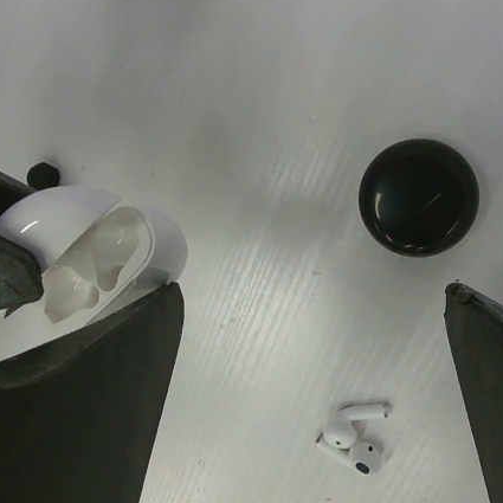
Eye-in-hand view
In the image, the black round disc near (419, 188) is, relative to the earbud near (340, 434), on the right.
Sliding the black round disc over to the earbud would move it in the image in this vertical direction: down.
